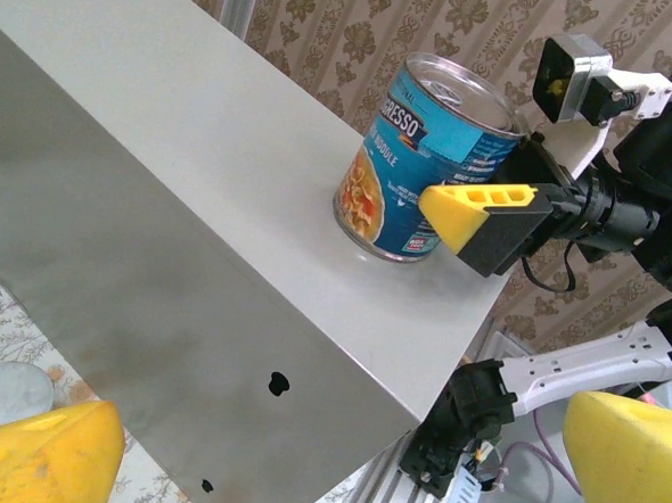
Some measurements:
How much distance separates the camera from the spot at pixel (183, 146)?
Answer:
11.9 inches.
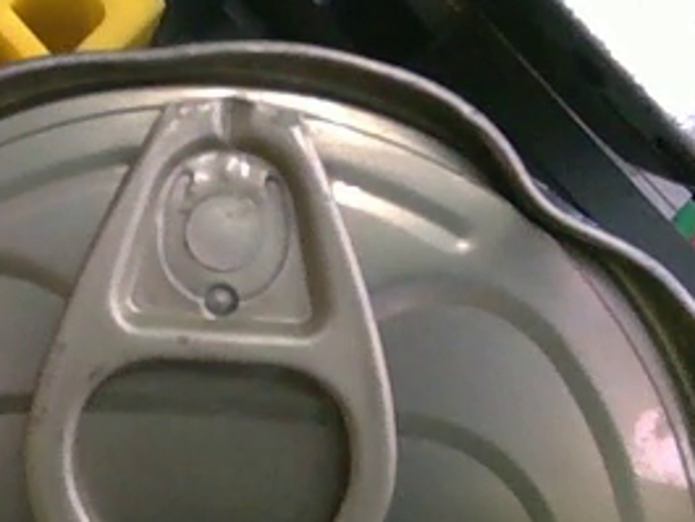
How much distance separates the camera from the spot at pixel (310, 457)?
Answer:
2.9 inches.
